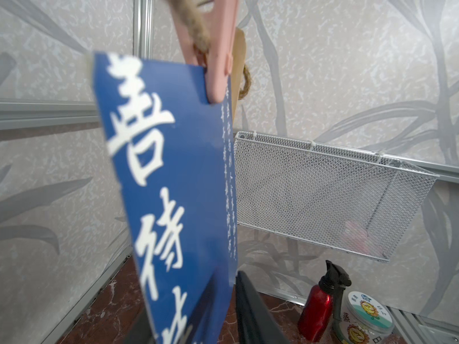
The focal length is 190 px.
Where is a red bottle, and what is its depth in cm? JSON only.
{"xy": [323, 304], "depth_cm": 39.9}
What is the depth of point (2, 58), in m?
0.238
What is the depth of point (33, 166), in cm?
29.8
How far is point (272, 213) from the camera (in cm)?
52.5
